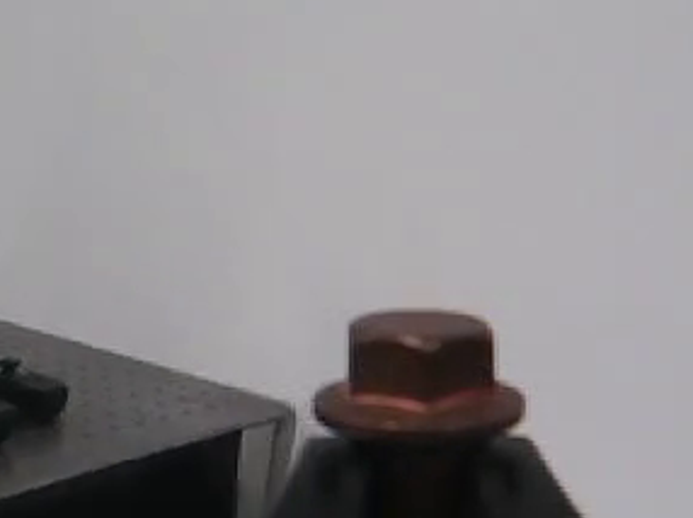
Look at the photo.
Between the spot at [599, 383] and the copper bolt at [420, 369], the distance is 69.2 centimetres.
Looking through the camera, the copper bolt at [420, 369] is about 11.1 centimetres away.
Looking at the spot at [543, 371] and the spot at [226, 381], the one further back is the spot at [226, 381].
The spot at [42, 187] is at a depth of 102.3 centimetres.
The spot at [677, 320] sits 75.2 centimetres from the camera.
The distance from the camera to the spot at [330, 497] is 10.1 centimetres.
